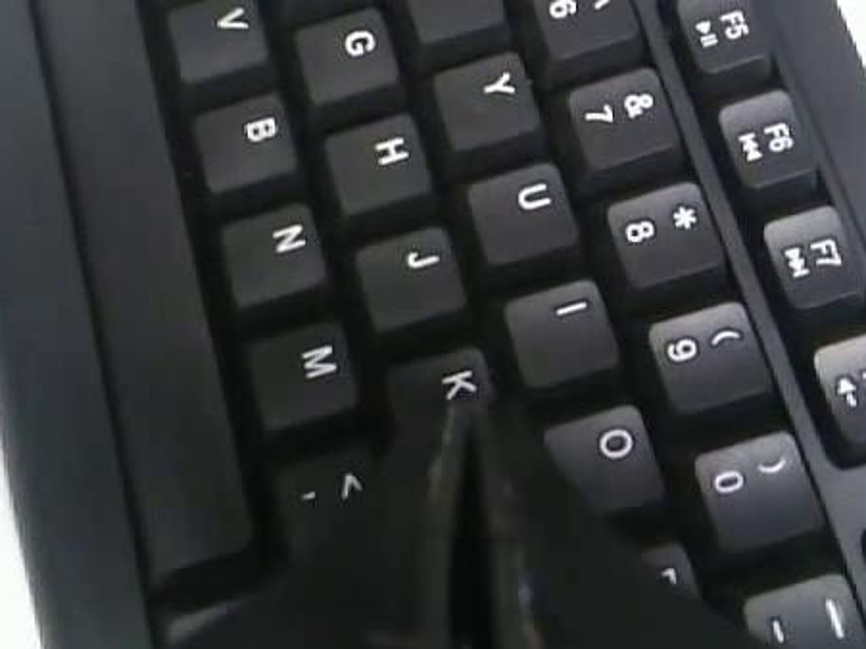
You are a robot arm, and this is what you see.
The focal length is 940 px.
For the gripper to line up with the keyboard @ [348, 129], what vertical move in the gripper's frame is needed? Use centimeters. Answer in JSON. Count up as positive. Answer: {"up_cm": 4.1}
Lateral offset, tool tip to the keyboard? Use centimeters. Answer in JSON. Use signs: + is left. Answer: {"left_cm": 1.8}
